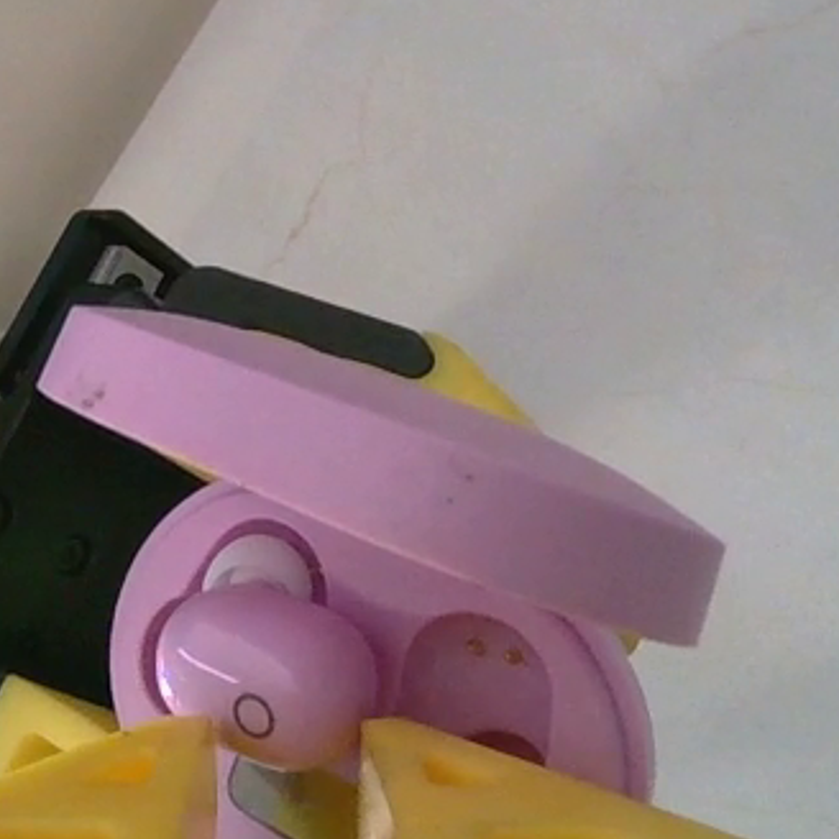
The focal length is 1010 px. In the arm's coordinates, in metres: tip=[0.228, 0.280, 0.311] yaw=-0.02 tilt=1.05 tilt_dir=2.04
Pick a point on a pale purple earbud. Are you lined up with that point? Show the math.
Pale purple earbud: pixel (259, 674)
Spot straight below the gripper: (288, 763)
Error right in the picture ≈ 0.001 m
Error up in the picture ≈ 0.008 m
Picture right, in the arm's axes = (cos(yaw), sin(yaw)) = (cos(-0.02), sin(-0.02)) = (1.000, -0.020)
Picture up, in the arm's axes = (-sin(yaw), cos(yaw)) = (0.020, 1.000)
Move = error right × picture right + error up × picture up = 0.001 × (1.000, -0.020) + 0.008 × (0.020, 1.000) = (0.001, 0.008) m
Goal = tip + move = (0.228, 0.280) + (0.001, 0.008) = (0.229, 0.288) m
Length of the move = √(0.001² + 0.008²) = 0.008 m
Lined up (within 0.02 m)? 0.008 < 0.02, so yes
